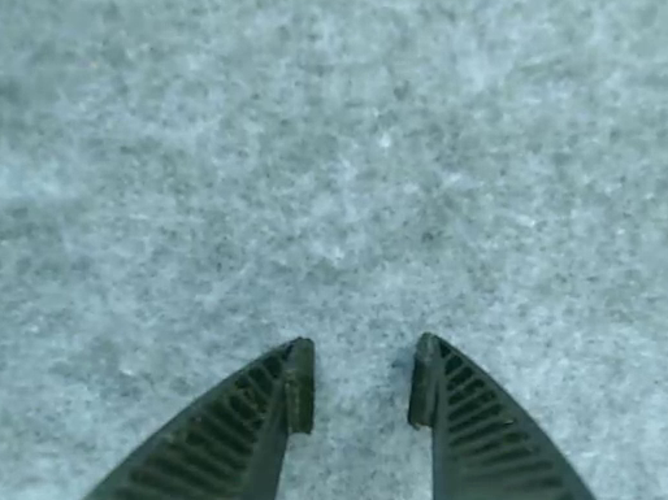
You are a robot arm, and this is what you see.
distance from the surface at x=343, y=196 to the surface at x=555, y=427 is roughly 0.07m
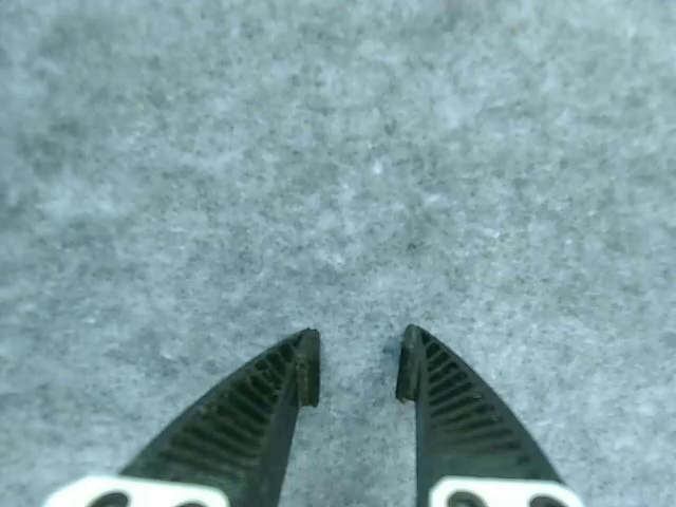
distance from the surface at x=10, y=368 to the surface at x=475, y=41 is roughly 0.14m
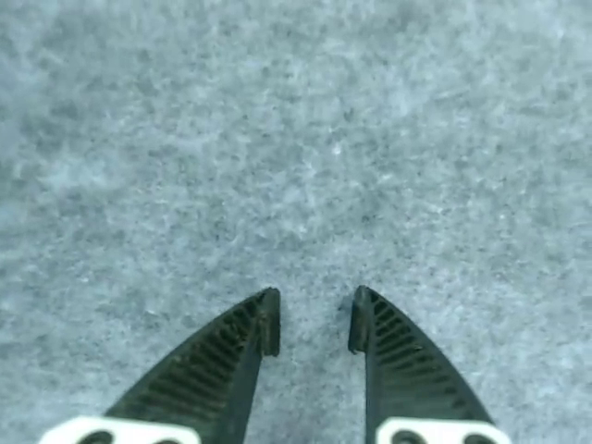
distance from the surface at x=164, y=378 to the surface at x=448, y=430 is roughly 0.05m
